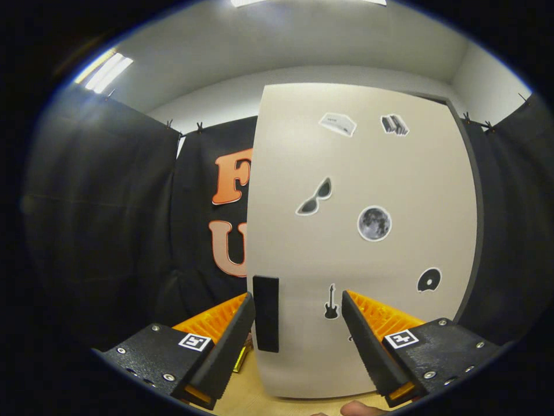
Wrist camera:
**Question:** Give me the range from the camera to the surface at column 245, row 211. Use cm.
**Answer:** The surface at column 245, row 211 is at a depth of 77.0 cm.

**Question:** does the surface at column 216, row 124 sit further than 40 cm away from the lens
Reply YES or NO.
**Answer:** YES

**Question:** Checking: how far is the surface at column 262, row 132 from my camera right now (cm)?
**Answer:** Relative to the camera, the surface at column 262, row 132 sits at a depth of 21.6 cm.

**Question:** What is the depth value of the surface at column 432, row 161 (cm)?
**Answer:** The distance from the camera to the surface at column 432, row 161 is 16.1 cm.

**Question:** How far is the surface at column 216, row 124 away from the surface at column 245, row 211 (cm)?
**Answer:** Between the surface at column 216, row 124 and the surface at column 245, row 211, the distance is 58.1 cm.

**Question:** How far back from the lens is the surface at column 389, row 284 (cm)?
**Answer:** In this image, the depth of the surface at column 389, row 284 is roughly 16.1 cm.

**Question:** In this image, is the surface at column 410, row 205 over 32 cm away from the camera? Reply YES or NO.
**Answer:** NO

